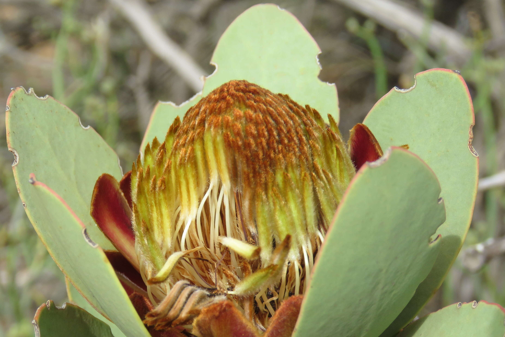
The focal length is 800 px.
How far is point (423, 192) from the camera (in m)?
0.132
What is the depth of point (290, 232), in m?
0.158
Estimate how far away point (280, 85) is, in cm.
19.6
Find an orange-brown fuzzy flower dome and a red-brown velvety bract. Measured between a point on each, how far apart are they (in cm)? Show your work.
Orange-brown fuzzy flower dome: at (235, 203), depth ≈ 16.8 cm
Red-brown velvety bract: at (114, 216), depth ≈ 17.3 cm
Offset in the image plane ≈ 2.6 cm
Depth offset = 17.3 - 16.8 = 0.5 cm
Distance = sqrt(offset in the image plane^2 + depth offset^2) = sqrt(2.6^2 + 0.5^2) = 2.6 cm
